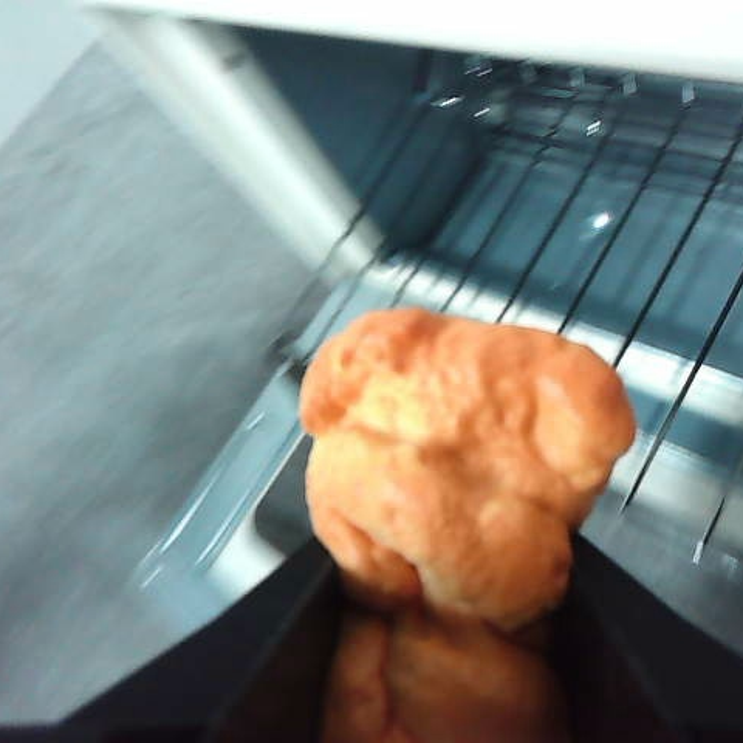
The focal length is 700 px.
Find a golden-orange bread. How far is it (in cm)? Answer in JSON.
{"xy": [415, 677], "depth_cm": 9.0}
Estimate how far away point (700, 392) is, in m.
0.264
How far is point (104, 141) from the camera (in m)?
0.597
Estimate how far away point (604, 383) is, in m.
0.099
